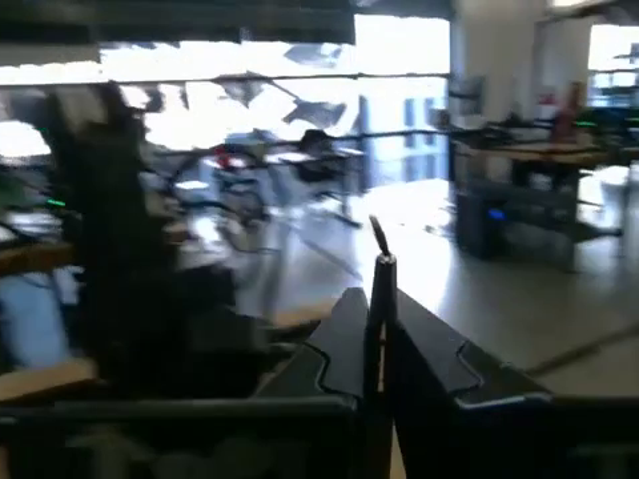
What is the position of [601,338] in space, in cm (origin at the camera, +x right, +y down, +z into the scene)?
(145.3, 51.2, 215.7)

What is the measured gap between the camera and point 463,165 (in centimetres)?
375.4

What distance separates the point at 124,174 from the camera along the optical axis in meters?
0.38

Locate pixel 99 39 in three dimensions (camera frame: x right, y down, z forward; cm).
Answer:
(-192.3, -175.3, 383.5)

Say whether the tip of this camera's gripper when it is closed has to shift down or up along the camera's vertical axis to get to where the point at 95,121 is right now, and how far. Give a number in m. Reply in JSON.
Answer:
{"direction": "up", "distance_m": 0.125}

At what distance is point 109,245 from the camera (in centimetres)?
36.4

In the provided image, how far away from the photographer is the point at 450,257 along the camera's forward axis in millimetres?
3467

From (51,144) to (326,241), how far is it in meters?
3.61

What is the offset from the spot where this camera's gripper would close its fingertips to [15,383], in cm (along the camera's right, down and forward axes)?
(-45.2, 19.0, 53.0)

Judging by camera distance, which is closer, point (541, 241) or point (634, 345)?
point (634, 345)

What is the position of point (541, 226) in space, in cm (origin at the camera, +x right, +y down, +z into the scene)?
(171.1, -9.8, 325.4)

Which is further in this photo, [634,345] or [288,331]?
[634,345]

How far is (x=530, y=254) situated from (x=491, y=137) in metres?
1.07

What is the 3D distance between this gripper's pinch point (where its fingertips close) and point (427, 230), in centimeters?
418.5

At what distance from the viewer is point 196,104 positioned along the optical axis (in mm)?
4180

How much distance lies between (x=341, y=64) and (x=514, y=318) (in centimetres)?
326.4

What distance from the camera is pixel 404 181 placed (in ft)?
16.32

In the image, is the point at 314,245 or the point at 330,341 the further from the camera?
the point at 314,245

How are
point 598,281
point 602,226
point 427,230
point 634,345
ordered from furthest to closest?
point 427,230, point 602,226, point 598,281, point 634,345

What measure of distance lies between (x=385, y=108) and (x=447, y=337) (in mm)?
4981

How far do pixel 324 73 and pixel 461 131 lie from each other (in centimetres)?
157.5

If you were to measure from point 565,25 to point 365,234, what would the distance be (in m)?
2.50

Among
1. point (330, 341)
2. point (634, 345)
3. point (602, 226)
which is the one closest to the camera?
point (330, 341)

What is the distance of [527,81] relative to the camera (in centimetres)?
380.5

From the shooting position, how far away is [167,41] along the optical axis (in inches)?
158.73

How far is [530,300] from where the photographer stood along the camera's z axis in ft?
8.68

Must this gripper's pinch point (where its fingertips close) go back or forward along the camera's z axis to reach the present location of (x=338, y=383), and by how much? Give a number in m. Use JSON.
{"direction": "back", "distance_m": 0.047}
